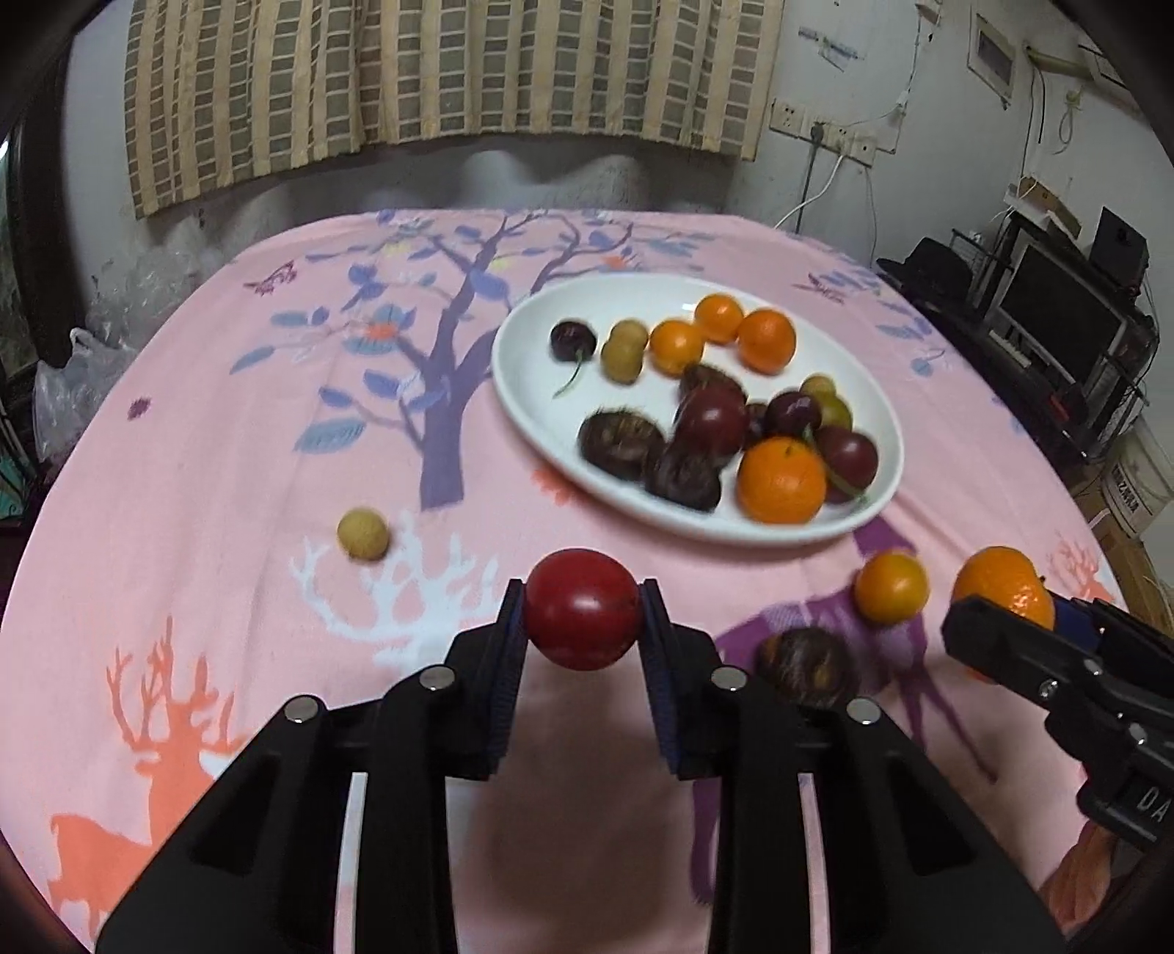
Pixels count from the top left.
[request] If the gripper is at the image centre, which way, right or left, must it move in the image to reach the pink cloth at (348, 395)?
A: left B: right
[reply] A
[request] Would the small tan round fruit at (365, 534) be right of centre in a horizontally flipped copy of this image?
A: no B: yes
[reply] B
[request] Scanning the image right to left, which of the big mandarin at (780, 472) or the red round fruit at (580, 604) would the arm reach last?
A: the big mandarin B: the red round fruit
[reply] B
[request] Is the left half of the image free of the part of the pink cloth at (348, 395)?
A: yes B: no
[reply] B
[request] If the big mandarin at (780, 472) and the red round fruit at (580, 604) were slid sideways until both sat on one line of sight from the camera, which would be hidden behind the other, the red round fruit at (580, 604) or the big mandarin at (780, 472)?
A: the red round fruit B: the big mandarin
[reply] B
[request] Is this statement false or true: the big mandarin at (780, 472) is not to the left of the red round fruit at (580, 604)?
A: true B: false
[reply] A
